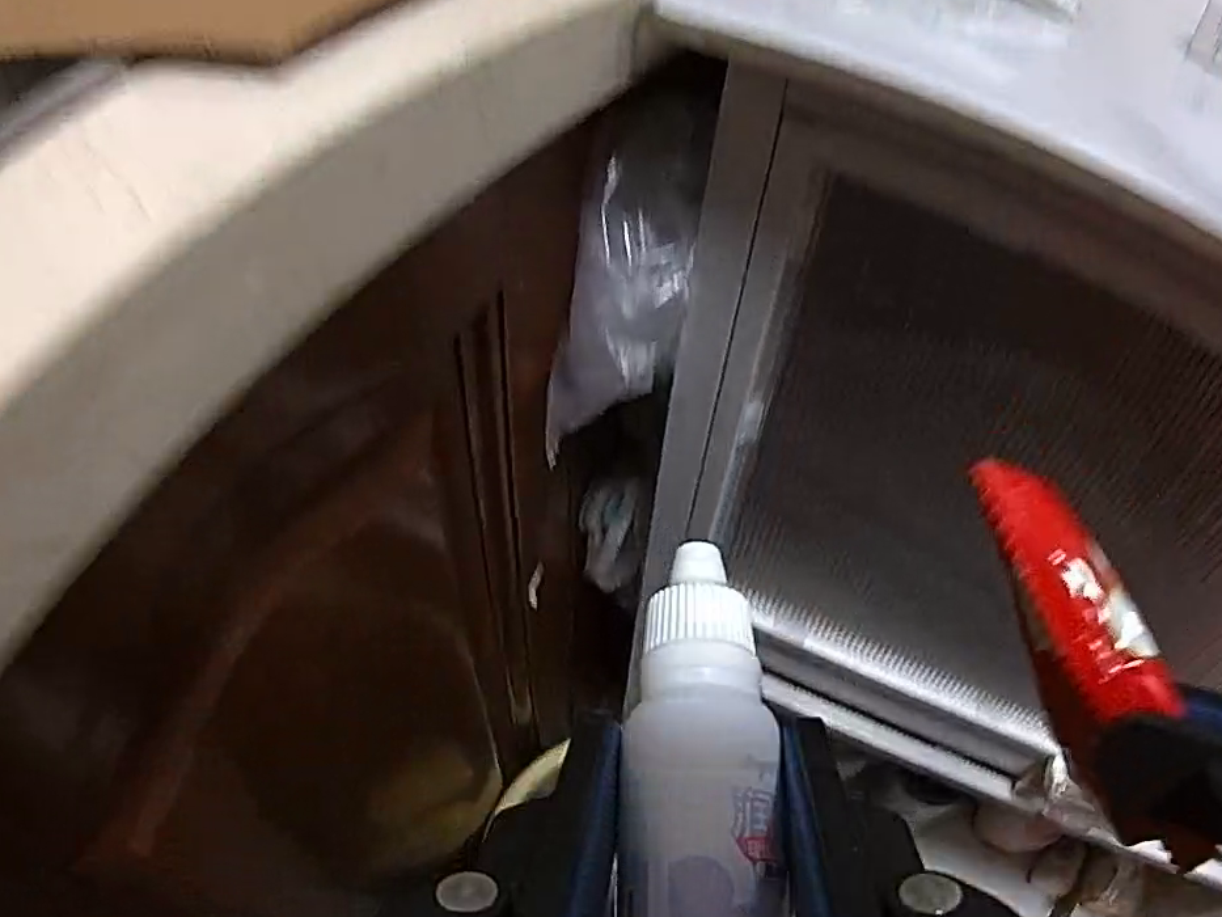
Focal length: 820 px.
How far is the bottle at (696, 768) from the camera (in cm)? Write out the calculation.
True size ≈ 2.2 cm
Edges: (621, 766), (779, 772)
Apparent size = sqrt((779 - 621)^2 + (772 - 766)^2) = 158 px
Distance = focal length * true size / apparent size = 820 * 2.2 / 158 = 11.4 cm
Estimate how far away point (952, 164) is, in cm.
19.5
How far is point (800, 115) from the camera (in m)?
0.204
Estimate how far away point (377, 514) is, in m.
0.231
